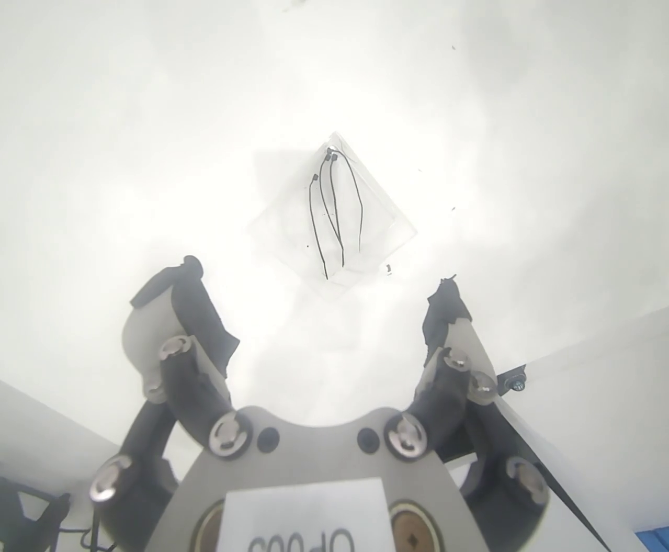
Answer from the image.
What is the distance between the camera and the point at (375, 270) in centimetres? 23.8 centimetres
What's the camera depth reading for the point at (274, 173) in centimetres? 19.5 centimetres
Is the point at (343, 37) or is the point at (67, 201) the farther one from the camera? the point at (67, 201)
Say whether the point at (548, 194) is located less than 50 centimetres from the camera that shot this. yes
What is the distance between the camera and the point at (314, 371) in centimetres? 29.3 centimetres
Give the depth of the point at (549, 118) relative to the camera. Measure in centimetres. 19.1 centimetres
